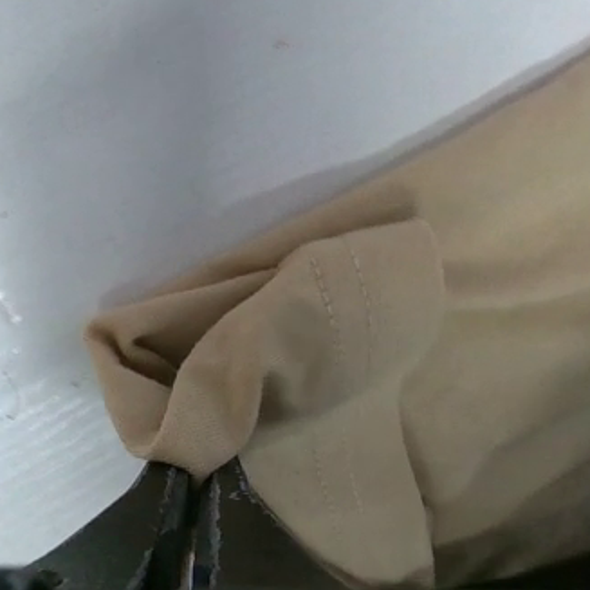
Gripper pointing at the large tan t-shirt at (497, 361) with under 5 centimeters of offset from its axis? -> no
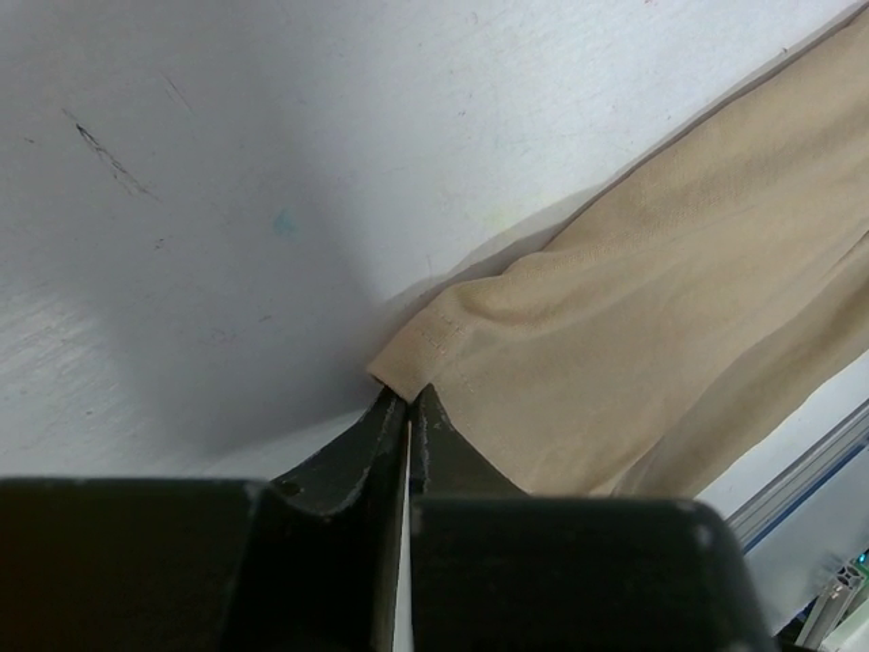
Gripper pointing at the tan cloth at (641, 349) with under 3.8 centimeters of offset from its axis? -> no
